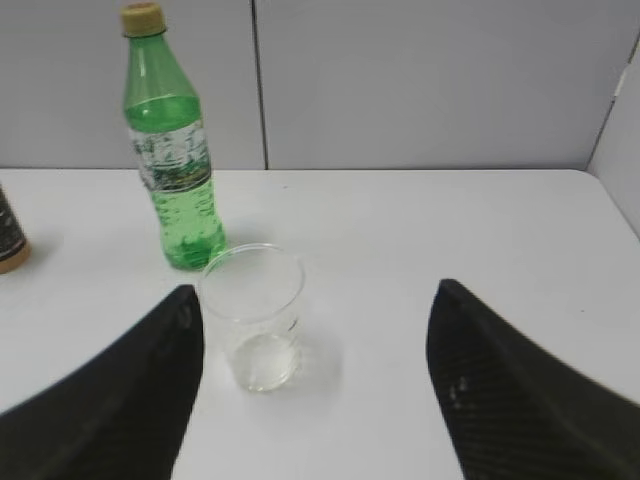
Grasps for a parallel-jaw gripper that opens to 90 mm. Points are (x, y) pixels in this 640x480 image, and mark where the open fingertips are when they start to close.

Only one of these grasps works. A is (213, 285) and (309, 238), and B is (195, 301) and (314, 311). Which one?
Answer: B

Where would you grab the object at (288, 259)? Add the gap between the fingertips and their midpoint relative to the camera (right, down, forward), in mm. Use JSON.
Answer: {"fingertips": [[196, 317], [318, 294]], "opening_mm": 90, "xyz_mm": [-47, 62, 361]}

